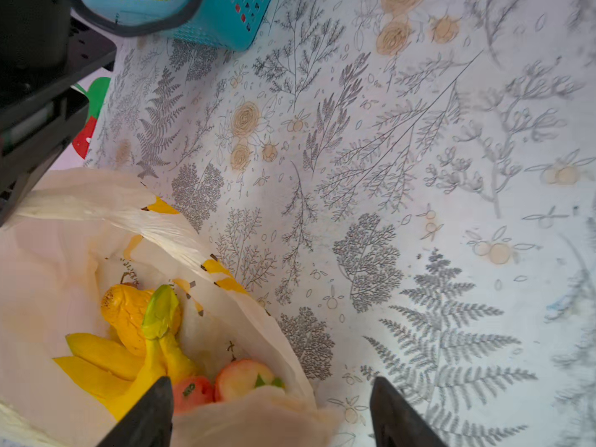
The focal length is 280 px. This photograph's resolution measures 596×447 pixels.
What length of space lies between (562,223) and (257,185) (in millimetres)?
237

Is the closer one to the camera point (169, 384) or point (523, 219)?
point (169, 384)

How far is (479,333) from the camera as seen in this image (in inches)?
7.81

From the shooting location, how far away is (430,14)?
24.5cm

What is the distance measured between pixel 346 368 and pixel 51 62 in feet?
0.823

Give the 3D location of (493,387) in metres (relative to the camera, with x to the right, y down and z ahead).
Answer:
(0.125, 0.099, 0.191)

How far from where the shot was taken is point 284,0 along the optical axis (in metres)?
0.318

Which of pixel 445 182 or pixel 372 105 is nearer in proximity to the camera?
pixel 445 182

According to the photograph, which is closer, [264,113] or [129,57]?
[264,113]

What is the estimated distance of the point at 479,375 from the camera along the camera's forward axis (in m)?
0.195

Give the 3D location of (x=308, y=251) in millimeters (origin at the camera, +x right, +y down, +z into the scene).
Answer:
(8, 25, 261)

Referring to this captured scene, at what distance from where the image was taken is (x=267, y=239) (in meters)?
0.284

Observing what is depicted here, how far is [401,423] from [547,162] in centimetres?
20.2

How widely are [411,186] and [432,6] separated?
0.141 metres

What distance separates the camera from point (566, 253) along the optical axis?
7.35 inches

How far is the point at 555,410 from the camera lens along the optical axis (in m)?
0.177

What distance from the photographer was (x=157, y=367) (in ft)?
0.801

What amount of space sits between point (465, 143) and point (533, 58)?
64 mm

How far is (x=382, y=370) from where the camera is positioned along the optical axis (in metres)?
0.220

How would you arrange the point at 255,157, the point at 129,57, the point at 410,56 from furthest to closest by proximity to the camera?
the point at 129,57 > the point at 255,157 > the point at 410,56

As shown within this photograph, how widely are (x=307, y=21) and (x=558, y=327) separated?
0.318m

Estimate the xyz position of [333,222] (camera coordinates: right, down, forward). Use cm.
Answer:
(3.0, 0.0, 25.5)

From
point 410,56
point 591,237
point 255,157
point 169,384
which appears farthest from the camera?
point 255,157
